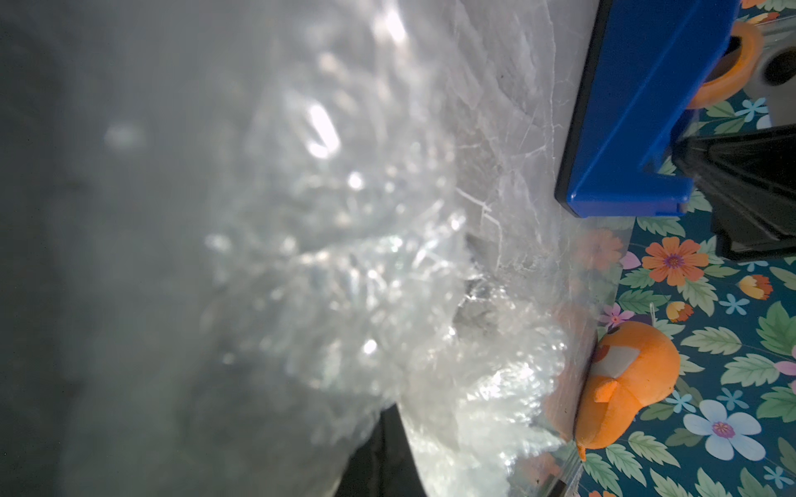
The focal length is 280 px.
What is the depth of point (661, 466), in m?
0.532
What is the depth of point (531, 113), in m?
0.153
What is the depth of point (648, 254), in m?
0.564
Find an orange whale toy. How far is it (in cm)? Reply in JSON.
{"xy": [634, 373], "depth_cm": 41.8}
